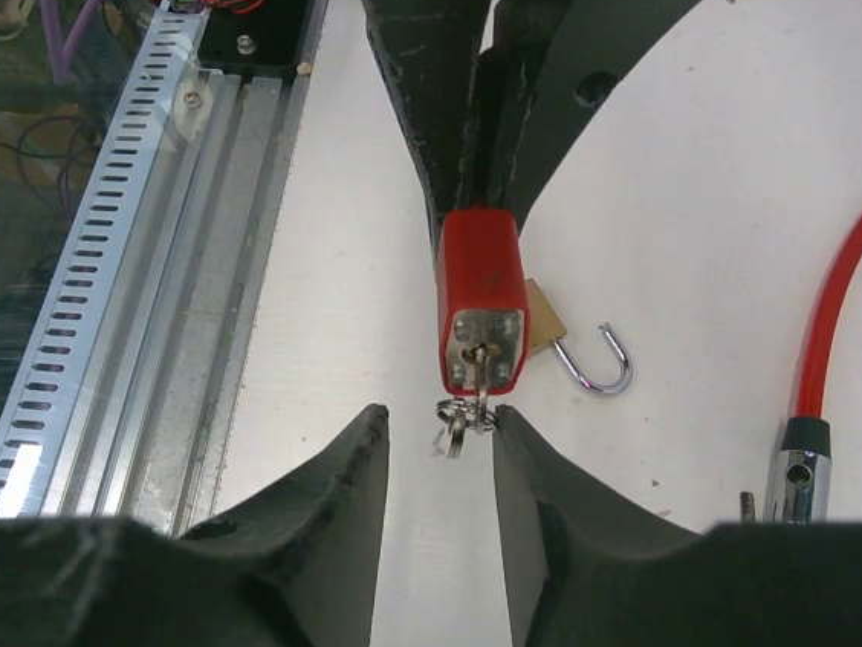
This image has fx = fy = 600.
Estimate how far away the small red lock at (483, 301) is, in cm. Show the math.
Real size: about 1.8 cm
Endpoints: (440, 303), (527, 300)
Size in pixels = sqrt((527 - 440)^2 + (303 - 300)^2) = 87 px
Depth = focal length * real size / size in pixels = 600 * 1.8 / 87 = 12.4 cm
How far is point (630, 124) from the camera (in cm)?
40.8
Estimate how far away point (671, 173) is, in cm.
39.4
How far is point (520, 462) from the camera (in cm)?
10.4
